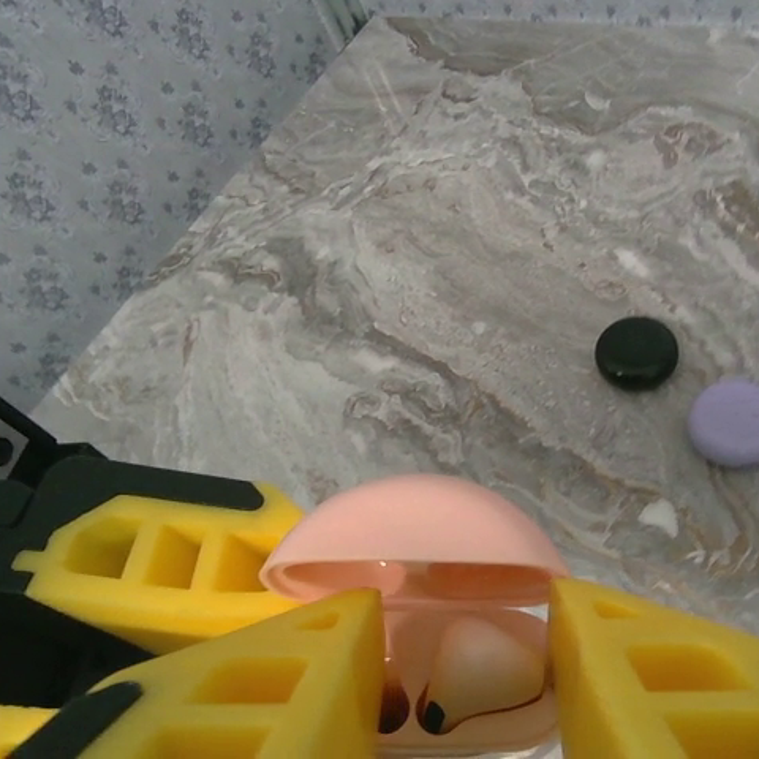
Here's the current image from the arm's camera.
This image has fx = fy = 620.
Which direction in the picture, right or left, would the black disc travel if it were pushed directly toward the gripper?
Left.
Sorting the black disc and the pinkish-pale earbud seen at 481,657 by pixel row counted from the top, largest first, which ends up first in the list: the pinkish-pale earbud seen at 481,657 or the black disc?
The pinkish-pale earbud.
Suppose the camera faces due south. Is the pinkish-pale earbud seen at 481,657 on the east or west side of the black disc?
East.
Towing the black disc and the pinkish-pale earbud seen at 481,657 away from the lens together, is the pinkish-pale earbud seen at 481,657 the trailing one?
Yes.
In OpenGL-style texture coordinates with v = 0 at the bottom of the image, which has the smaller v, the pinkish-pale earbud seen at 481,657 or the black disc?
The pinkish-pale earbud.
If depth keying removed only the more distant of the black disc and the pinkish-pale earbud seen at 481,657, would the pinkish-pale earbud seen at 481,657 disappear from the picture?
No.
